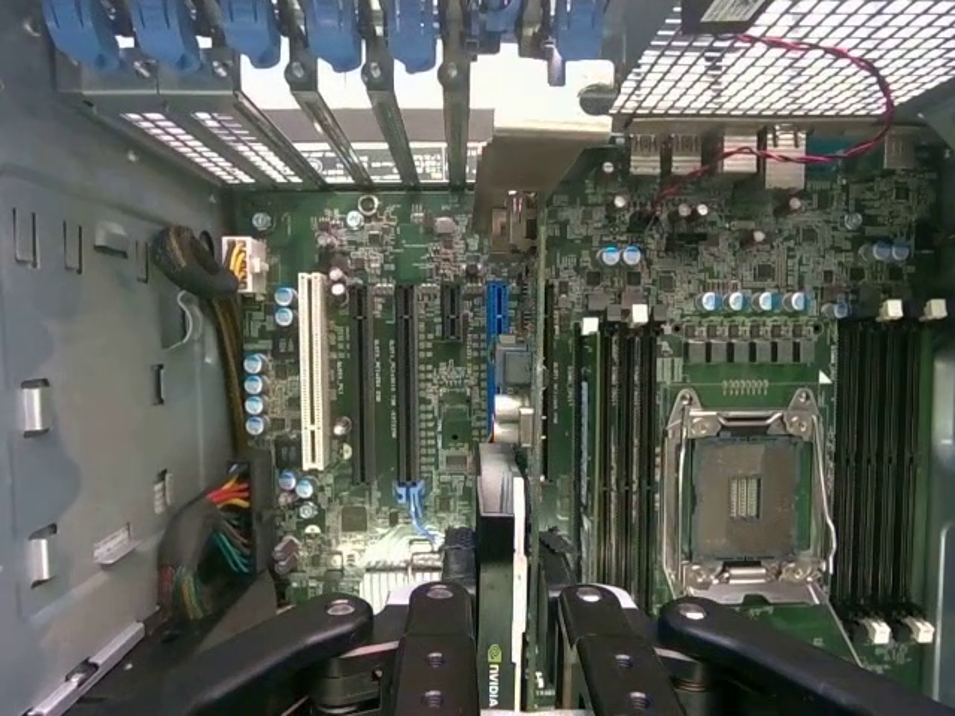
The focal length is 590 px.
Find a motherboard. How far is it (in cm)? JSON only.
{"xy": [694, 364], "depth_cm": 27.0}
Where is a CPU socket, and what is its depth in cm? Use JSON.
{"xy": [748, 530], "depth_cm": 27.4}
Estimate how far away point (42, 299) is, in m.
0.151
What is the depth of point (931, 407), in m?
0.275
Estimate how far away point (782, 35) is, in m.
0.152
